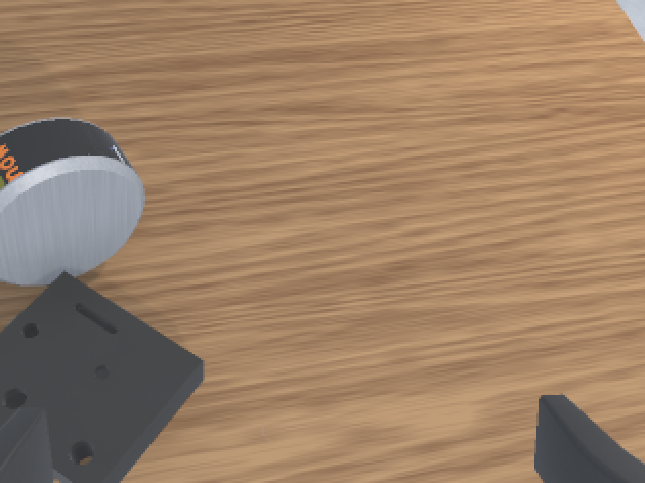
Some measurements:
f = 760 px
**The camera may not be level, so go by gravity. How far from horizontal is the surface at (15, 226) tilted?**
90°

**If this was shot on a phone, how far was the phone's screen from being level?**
37°

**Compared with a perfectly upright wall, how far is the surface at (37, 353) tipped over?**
90°

